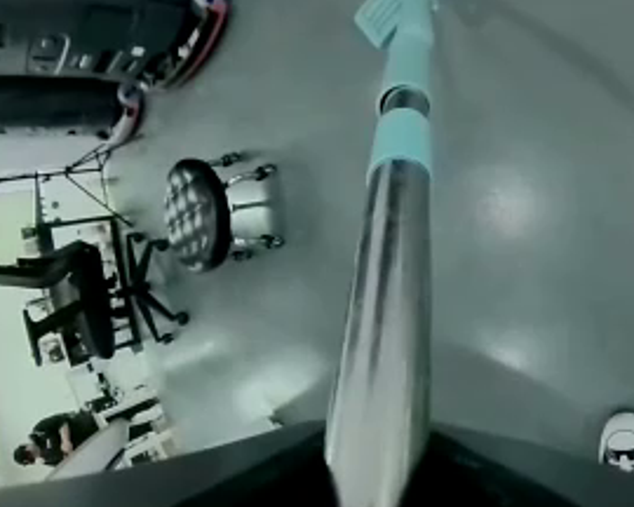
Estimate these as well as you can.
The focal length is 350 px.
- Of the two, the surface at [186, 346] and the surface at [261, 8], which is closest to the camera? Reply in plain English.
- The closer one is the surface at [261, 8].
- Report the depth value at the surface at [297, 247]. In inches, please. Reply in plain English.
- Looks like 40.0 inches.
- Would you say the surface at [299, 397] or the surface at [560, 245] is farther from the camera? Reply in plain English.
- I'd go with the surface at [299, 397].
